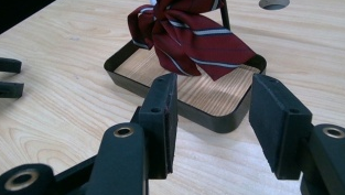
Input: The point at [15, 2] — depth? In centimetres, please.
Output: About 72.5cm
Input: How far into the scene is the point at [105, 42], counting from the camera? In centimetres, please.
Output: About 43.1cm
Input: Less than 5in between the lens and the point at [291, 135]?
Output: Yes
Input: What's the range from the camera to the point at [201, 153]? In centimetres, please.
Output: About 23.6cm
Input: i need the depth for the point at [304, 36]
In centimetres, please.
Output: About 30.7cm
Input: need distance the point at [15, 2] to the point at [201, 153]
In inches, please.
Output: About 30.1in
